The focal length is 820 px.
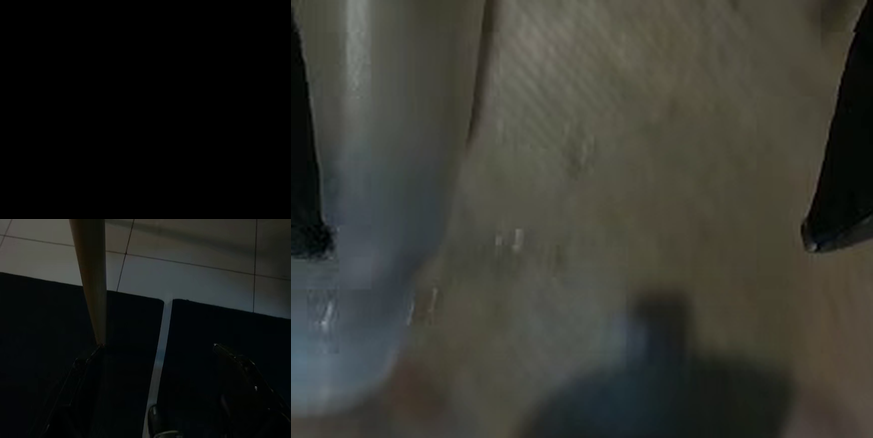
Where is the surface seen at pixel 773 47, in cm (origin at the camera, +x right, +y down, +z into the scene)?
(3.7, -3.3, 16.8)

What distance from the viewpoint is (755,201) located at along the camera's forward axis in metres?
0.189

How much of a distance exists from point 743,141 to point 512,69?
52 mm

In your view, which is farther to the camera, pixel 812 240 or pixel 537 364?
pixel 537 364

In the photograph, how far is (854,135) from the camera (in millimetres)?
100

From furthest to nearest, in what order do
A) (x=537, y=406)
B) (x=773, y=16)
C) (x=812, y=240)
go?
(x=537, y=406)
(x=773, y=16)
(x=812, y=240)

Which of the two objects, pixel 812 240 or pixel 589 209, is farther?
pixel 589 209

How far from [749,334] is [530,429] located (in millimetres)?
69

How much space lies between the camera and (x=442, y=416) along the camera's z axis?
231mm

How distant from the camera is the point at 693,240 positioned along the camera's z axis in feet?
0.644

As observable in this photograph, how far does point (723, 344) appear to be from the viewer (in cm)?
21.0

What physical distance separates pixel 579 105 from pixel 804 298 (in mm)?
73

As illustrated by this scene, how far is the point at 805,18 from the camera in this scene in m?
0.165

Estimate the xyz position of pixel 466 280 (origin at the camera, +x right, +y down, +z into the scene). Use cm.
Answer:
(-3.0, 1.6, 20.5)

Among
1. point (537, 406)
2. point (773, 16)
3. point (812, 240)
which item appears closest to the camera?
point (812, 240)

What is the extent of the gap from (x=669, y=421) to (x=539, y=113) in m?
0.096

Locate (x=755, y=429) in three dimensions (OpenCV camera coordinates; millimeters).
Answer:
(48, 58, 225)

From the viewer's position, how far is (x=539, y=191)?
0.631ft

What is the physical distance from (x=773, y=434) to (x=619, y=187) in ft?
0.287

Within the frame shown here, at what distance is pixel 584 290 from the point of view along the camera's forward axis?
0.672 ft

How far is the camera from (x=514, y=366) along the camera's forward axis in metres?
0.219

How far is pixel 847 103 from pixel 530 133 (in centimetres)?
9.3

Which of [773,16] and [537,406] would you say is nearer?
[773,16]
